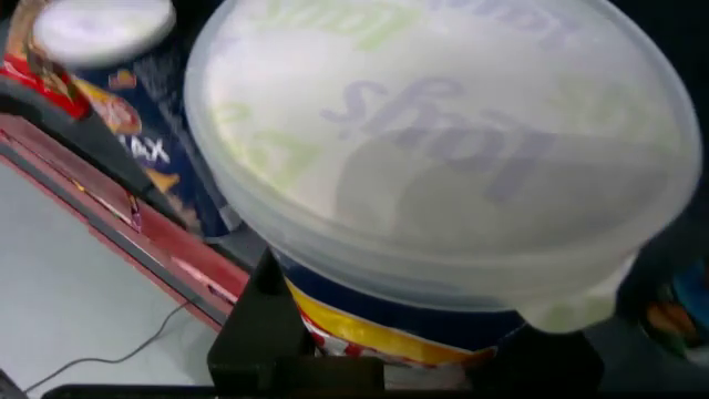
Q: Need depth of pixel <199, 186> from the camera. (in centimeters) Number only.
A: 27.2
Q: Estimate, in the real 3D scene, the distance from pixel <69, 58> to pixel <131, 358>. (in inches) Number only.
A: 48.4
